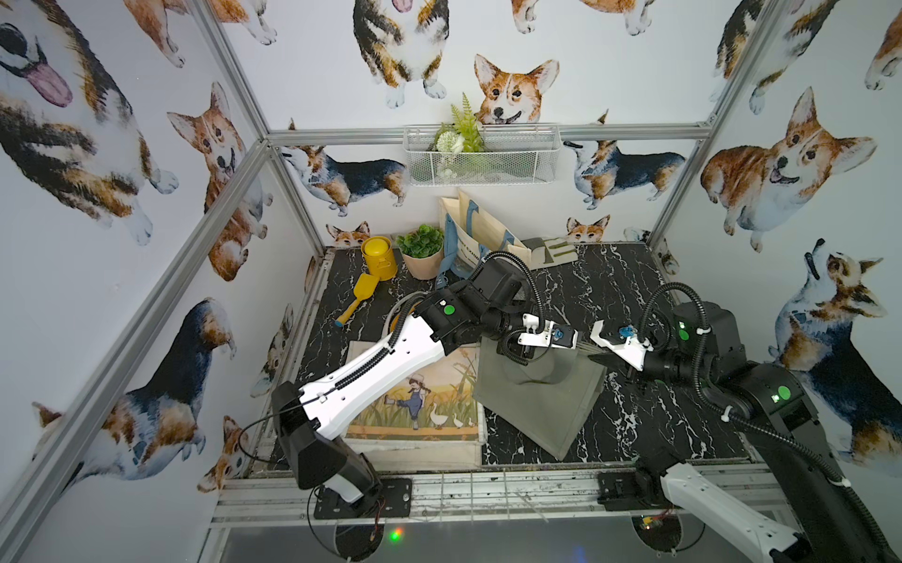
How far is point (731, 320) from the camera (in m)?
0.45
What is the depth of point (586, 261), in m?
1.20
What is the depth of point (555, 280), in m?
1.15
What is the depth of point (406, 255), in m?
1.06
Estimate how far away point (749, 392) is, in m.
0.41
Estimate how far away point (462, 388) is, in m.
0.89
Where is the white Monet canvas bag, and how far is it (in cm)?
(466, 452), 79.8 cm
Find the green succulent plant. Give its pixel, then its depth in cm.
(426, 241), 105.0 cm
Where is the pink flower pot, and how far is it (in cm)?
(425, 268), 109.1 cm
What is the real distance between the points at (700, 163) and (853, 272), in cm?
49.6
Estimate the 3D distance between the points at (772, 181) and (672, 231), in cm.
41.0
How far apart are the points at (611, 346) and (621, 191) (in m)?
0.75
